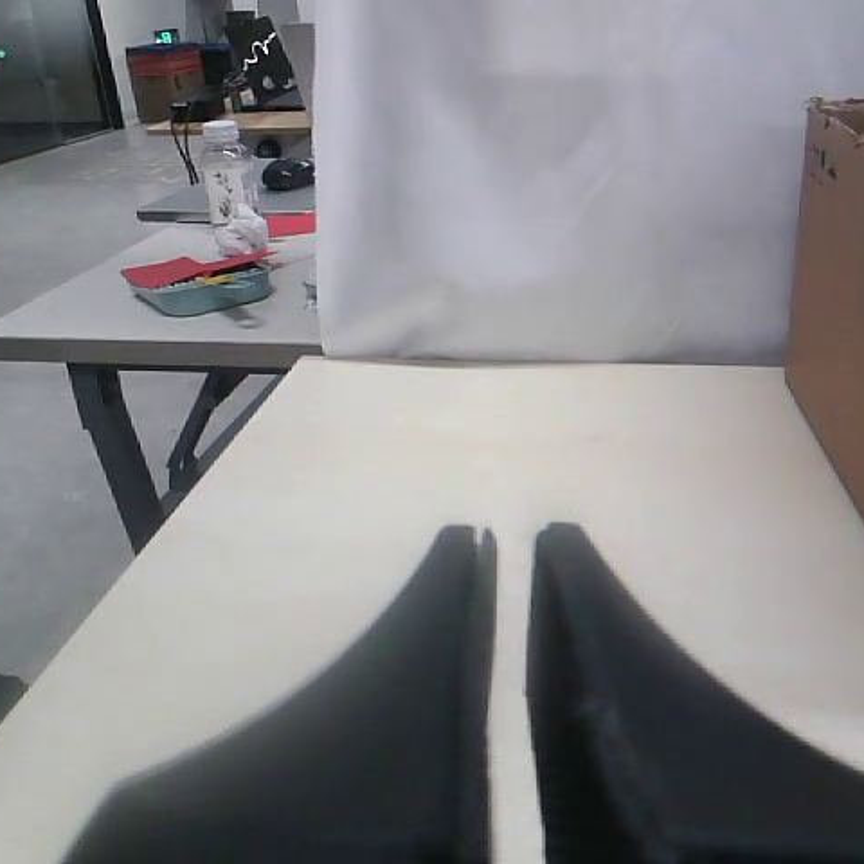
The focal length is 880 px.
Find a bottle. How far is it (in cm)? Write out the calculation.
Location: (227, 162)
Opposite edges: (220, 121), (236, 208)
Size in the image = √((236 - 220)² + (208 - 121)²) = 88 px
Real size ≈ 12.4 cm
Distance = focal length × real size / size in the image = 880 × 12.4 / 88 = 124.0 cm
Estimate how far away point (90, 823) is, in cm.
36.1
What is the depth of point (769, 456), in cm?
59.2
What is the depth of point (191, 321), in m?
0.983
